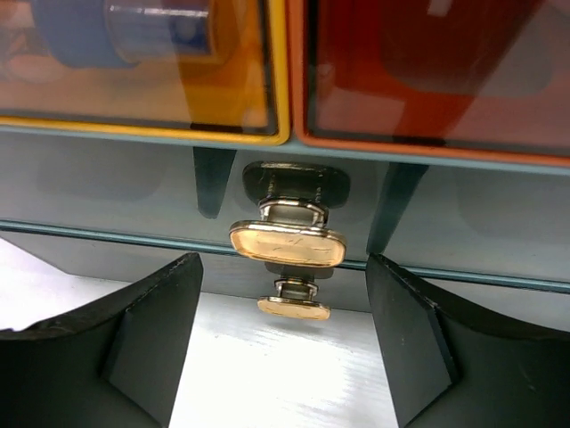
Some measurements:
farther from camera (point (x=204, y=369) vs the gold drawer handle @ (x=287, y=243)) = point (x=204, y=369)
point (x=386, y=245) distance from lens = 5.7 inches
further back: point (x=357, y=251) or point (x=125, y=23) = point (x=357, y=251)
